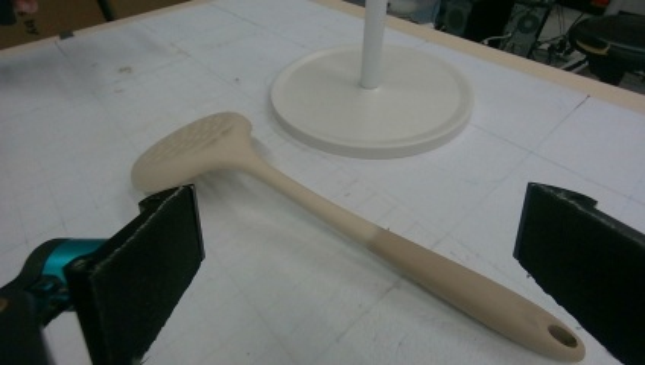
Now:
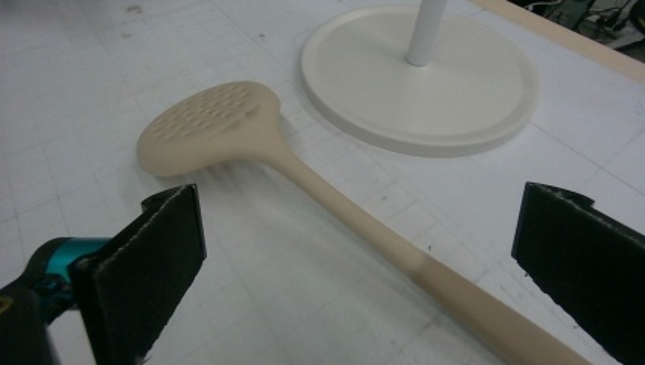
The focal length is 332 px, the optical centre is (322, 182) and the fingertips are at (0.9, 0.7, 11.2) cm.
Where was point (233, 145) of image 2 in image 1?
[213, 157]
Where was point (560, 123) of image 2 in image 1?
[495, 122]
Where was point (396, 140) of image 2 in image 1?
[354, 147]
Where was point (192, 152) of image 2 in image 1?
[178, 167]
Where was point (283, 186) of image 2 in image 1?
[260, 193]
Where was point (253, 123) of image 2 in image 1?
[228, 139]
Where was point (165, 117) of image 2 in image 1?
[154, 148]
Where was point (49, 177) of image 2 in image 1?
[55, 208]
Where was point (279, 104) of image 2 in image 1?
[250, 124]
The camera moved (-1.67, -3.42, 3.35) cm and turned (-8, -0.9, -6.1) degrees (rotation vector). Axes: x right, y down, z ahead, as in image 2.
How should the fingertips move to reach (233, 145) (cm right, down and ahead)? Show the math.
Match in image 1: (213, 157)
Lens distortion: small
With the camera's turn undone = (213, 157) rotated by (8, 0.9, 6.1) degrees = (222, 98)
Disparity in y = 98 − 145 = -47 px
Pixels from centre = 98 − 182 = -84 px
Depth = (focal length × move down − pixels from centre × move ahead) / disparity = (332 × (-3.42) − (-84) × 3.35) / (-47) = (-1135.44 − (-281.4)) / (-47) = -854.04 / (-47) = 18.2 cm
Right of the camera = (x − centre x) × depth / focal length = (233 − 322) × 18.2 / 332 = -4.9 cm
Down from the camera = (y − centre y) × depth / focal length = (145 − 182) × 18.2 / 332 = -2.0 cm
Offset = (right, down, depth) − fingertips = (-4.9, -2.0, 18.2) − (0.9, 0.7, 11.2) = (-5.8, -2.7, 7.0) cm
Between the fingers? no
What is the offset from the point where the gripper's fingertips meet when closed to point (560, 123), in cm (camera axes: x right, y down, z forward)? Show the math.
Match in image 1: (495, 122)
Lens distortion: small
With the camera's turn undone = (495, 122) rotated by (8, 0.9, 6.1) degrees = (516, 92)
Disparity in x = 516 − 560 = -44 px
Pixels from centre = 516 − 322 = 194 px
Depth = (focal length × move right − pixels from centre × move ahead) / disparity = (332 × (-1.67) − 194 × 3.35) / (-44) = (-554.44 − 649.9) / (-44) = -1204.34 / (-44) = 27.4 cm
Right of the camera ≈ 19.9 cm
Down from the camera ≈ -4.8 cm
Offset = (right, down, depth) − fingertips = (19.9, -4.8, 27.4) − (0.9, 0.7, 11.2) = (19.0, -5.5, 16.2) cm
Between the fingers? no
